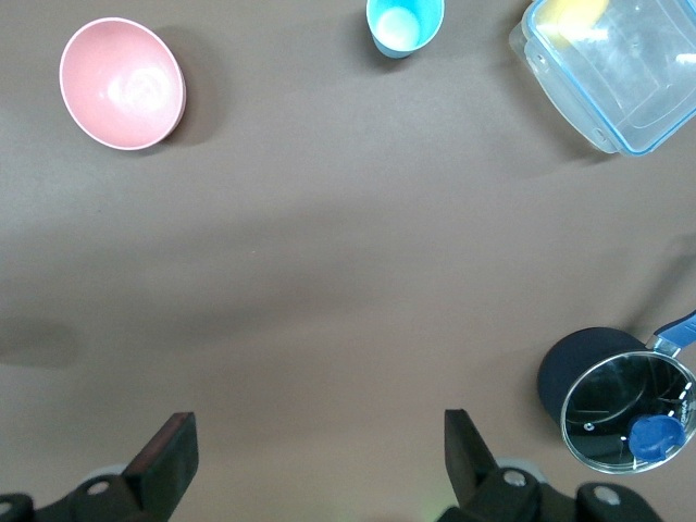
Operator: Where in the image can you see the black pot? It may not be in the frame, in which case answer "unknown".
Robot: (566,375)
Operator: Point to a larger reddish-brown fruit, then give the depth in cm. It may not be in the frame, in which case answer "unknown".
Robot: unknown
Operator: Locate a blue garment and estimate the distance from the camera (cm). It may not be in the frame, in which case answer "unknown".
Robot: unknown
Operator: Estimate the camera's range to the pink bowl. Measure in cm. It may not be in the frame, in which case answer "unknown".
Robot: Depth: 49.3 cm.
